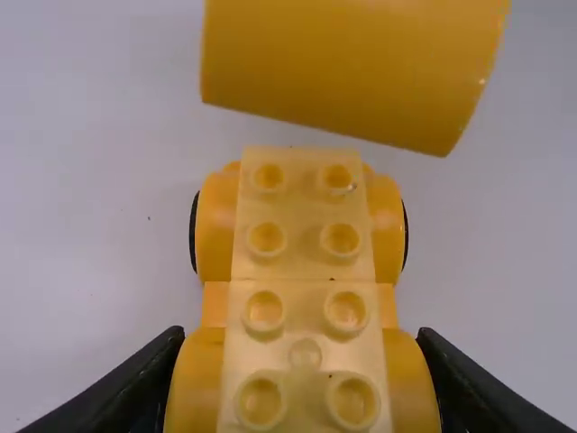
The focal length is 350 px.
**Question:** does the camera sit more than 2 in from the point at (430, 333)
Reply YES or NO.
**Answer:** YES

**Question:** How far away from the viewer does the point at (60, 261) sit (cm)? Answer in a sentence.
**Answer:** From where the picture was taken, the point at (60, 261) is about 11.9 cm away.

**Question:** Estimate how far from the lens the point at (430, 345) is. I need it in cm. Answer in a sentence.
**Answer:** The point at (430, 345) has a depth from the camera of 8.2 cm.

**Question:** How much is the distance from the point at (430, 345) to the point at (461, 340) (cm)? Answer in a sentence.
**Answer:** The straight-line distance between the point at (430, 345) and the point at (461, 340) is 3.5 cm.

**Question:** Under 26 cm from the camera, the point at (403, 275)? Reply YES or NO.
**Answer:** YES

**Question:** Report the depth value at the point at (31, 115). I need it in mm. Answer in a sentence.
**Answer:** The point at (31, 115) appears at a camera distance of 152 mm.

